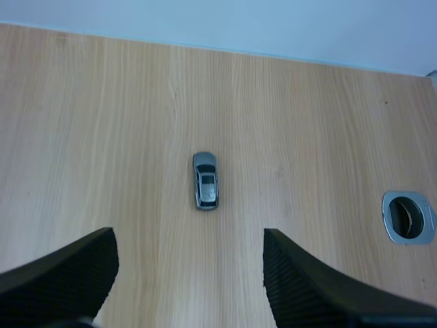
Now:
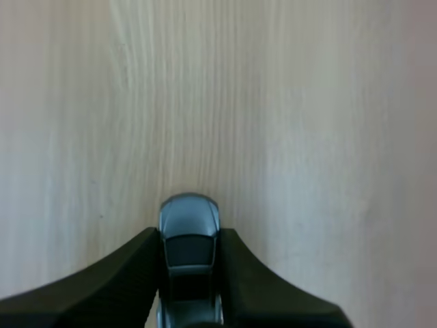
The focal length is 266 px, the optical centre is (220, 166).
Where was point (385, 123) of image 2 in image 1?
[285, 134]
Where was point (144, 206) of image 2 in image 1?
[182, 164]
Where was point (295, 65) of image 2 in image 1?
[246, 110]
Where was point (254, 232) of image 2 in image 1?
[229, 177]
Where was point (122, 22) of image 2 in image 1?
[174, 90]
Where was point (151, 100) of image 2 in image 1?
[185, 121]
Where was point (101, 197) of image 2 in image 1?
[164, 159]
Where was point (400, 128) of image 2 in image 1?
[292, 137]
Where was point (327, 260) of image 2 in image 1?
[261, 191]
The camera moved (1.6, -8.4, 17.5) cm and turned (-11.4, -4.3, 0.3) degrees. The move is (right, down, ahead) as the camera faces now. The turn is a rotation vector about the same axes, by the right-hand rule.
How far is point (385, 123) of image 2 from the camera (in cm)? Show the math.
Same point in image 1: (285, 134)
Lens distortion: small
With the camera's turn undone = (285, 134) rotated by (11.4, 4.3, -0.3) degrees = (310, 76)
Parallax in x = 310 - 385 = -75 px
Pixels from centre = 310 - 220 = 90 px
Depth = (focal length * move right - pixels from centre * move ahead) / parallax = (266 * 1.6 - 90 * 17.5) / (-75) = (425.6 - 1575) / (-75) = -1149.4 / (-75) = 15.3 cm
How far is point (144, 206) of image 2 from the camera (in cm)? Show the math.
Same point in image 1: (182, 164)
Lens distortion: small
With the camera's turn undone = (182, 164) rotated by (11.4, 4.3, -0.3) degrees = (202, 111)
Parallax in y = 111 - 206 = -95 px
Pixels from centre = 111 - 166 = -55 px
Depth = (focal length * move down - pixels from centre * move ahead) / parallax = (266 * (-8.4) - (-55) * 17.5) / (-95) = (-2234.4 - (-962.5)) / (-95) = -1271.9 / (-95) = 13.4 cm
